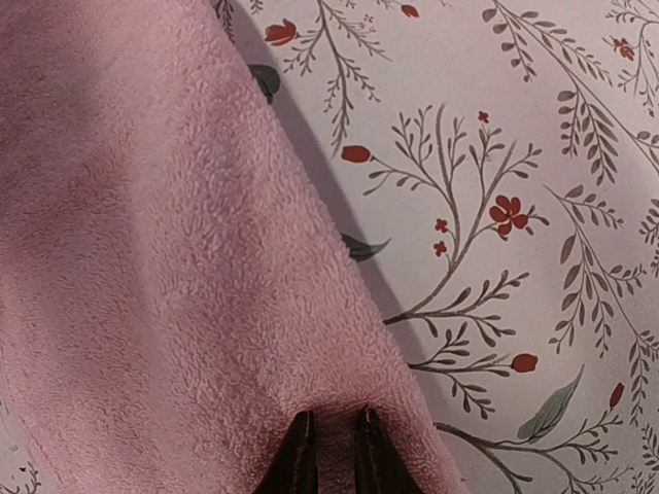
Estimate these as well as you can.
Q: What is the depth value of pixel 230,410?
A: 8.8 cm
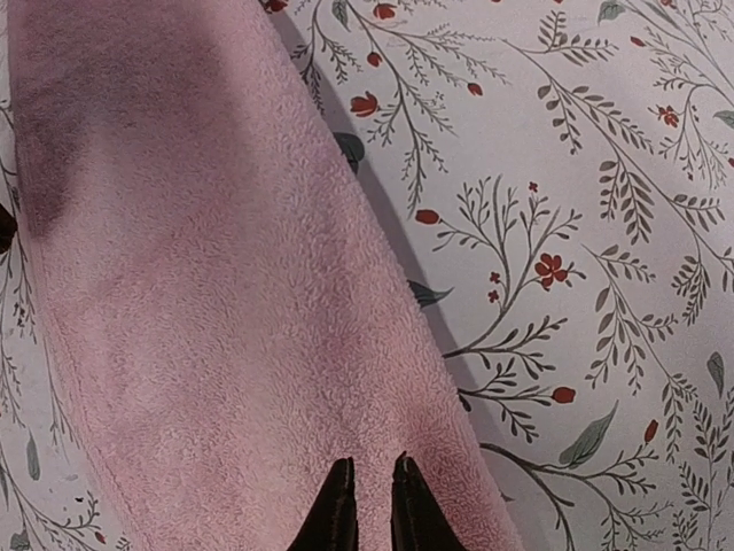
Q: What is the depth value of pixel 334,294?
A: 12.8 cm
